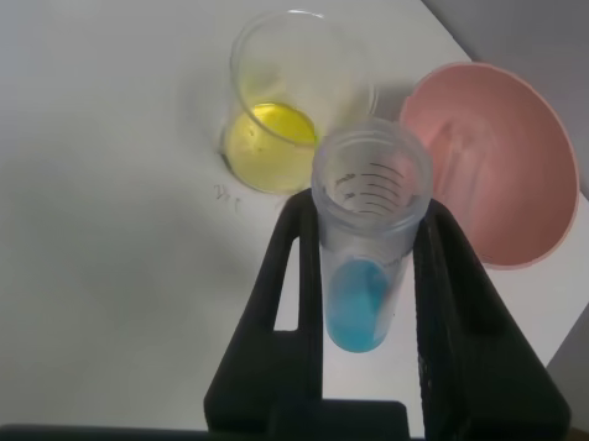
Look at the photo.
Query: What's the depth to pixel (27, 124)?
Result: The distance from the camera to pixel (27, 124) is 27.5 centimeters.
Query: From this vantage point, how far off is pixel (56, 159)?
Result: The picture puts pixel (56, 159) at a depth of 27.5 centimeters.
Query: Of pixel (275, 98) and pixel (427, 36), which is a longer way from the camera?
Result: Comparing how far pixel (275, 98) and pixel (427, 36) are from the camera, the farther is pixel (427, 36).
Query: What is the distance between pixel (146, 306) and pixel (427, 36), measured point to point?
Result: The vector from pixel (146, 306) to pixel (427, 36) has a length of 33.3 centimeters.
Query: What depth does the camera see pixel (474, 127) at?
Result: Pixel (474, 127) appears at a camera distance of 32.0 centimeters.
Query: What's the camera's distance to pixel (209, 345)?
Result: The picture puts pixel (209, 345) at a depth of 27.2 centimeters.
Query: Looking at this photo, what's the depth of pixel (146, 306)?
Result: From the viewpoint of this photo, pixel (146, 306) is 26.9 centimeters away.
